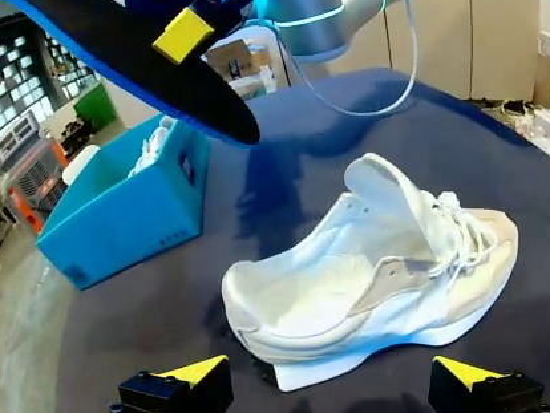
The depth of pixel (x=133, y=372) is 0.28 m.
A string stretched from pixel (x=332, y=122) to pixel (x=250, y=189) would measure 0.26 m.
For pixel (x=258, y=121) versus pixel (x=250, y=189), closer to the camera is pixel (x=250, y=189).
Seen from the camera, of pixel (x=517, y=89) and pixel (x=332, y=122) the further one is pixel (x=517, y=89).
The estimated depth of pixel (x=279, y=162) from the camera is 0.53 m.
